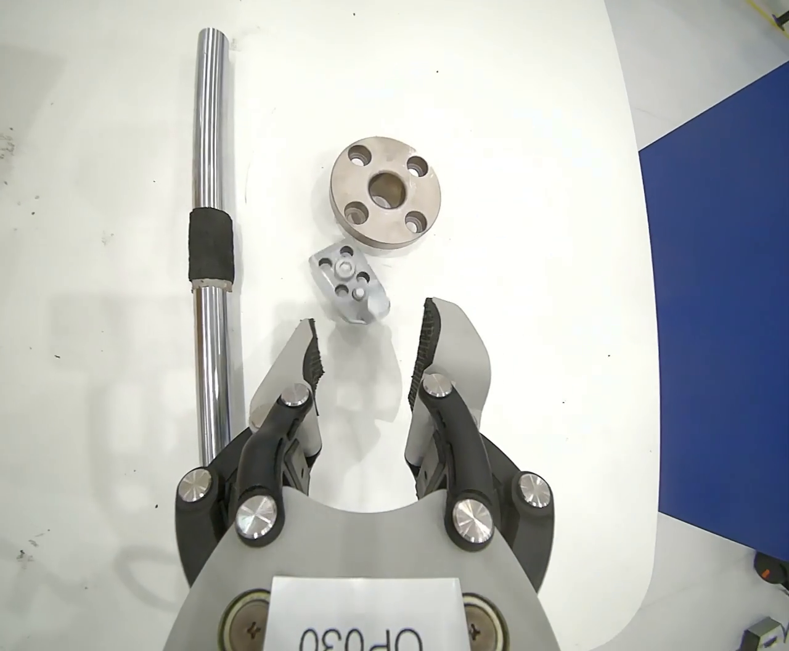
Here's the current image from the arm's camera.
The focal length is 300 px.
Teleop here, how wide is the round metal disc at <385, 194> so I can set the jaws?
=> 5.7 cm
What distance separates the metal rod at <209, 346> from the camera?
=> 13.3 cm
